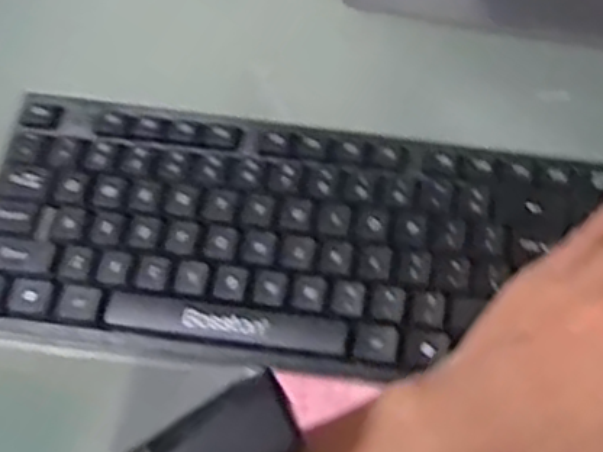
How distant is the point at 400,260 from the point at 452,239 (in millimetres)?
27

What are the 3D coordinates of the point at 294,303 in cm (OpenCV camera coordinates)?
(-0.2, 3.6, 45.3)

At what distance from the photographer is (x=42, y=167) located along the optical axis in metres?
0.504

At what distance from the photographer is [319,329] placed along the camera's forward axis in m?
0.447

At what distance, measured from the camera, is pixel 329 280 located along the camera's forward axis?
0.455m

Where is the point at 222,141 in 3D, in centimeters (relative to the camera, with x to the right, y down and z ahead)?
(-3.8, -4.3, 49.8)

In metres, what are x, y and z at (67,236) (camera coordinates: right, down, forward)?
(-0.110, 0.005, 0.489)

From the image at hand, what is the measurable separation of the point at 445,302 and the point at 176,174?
0.495 feet

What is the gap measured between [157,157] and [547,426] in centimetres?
24.0

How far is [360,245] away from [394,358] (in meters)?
0.058

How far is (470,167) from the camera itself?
465mm

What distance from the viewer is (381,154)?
0.478 metres

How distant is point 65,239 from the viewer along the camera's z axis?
1.603 ft

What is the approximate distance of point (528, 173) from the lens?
459 millimetres

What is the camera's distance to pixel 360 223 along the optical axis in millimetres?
463

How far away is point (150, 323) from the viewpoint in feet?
1.531
